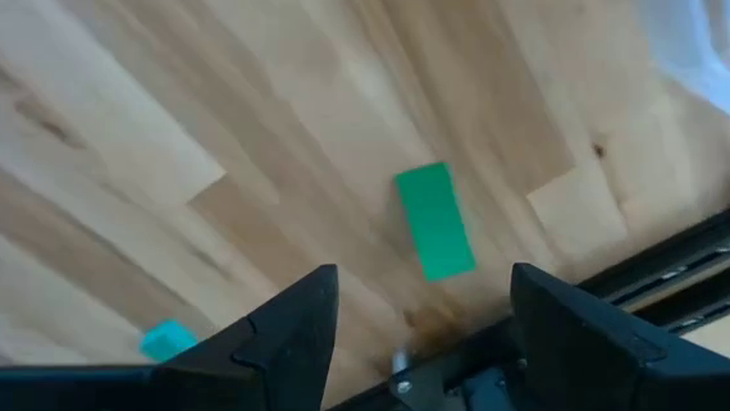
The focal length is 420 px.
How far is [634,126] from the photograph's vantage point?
23.1cm

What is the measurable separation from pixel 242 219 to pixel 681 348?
0.744ft

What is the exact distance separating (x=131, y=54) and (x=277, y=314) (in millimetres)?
181

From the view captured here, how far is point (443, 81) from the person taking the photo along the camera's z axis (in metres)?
0.214

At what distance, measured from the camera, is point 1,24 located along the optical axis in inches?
7.62

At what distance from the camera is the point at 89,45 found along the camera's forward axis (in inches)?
7.83

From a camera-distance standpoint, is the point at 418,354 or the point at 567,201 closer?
the point at 567,201

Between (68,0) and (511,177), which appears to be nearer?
(68,0)

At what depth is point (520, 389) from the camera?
25.8 centimetres

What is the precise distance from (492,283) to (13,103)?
0.954ft

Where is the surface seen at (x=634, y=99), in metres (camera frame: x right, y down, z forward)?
(0.151, -0.060, 0.223)

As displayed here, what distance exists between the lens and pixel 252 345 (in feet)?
0.214

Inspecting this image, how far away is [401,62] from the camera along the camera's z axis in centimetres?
20.8

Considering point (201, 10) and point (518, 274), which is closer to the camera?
point (518, 274)

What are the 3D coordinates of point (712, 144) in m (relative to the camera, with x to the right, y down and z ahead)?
(0.212, -0.038, 0.239)

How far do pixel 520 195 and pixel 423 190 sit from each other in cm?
6.2

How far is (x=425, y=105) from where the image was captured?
221 millimetres

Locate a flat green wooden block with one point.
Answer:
(434, 219)
